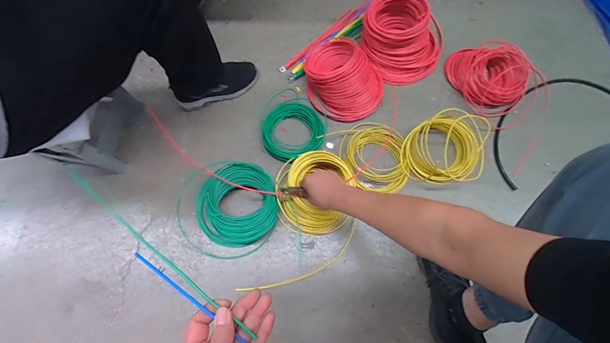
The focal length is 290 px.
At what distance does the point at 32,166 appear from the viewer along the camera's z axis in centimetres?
82.9

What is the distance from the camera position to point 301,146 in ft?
2.67

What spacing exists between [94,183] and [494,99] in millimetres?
1180

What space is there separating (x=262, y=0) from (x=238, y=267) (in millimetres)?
913

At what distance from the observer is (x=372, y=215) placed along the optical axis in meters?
0.49

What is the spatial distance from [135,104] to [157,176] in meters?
0.22

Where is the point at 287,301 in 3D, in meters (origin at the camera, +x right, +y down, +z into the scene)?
(-0.043, 0.317, 0.701)

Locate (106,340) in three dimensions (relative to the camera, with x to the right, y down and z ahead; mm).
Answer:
(-482, 411, 698)

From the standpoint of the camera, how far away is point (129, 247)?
765mm

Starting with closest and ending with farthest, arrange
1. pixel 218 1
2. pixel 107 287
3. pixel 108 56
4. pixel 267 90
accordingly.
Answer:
pixel 108 56, pixel 107 287, pixel 267 90, pixel 218 1

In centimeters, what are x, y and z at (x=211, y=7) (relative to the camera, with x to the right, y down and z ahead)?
(-32.6, -56.9, 99.7)

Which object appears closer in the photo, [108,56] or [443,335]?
[108,56]

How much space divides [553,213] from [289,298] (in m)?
0.55

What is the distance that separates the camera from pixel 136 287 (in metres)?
0.73

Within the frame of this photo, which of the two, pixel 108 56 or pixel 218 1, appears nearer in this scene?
pixel 108 56

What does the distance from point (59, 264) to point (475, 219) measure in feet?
3.15

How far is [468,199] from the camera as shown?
814 mm

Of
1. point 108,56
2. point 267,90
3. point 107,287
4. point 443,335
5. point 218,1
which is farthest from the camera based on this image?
point 218,1

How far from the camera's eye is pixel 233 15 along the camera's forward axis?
97.7 cm

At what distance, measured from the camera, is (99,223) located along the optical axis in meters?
0.79

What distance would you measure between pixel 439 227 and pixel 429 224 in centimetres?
1.6

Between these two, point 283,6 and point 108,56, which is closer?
point 108,56

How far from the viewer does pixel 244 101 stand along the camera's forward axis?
0.89m
